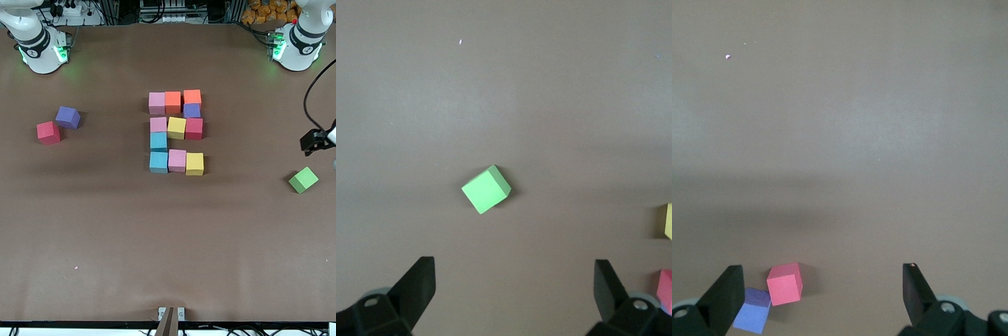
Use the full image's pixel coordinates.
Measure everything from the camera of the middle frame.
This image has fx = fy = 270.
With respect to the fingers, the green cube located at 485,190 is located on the left.
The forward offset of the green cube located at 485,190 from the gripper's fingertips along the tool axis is 32.2 cm.
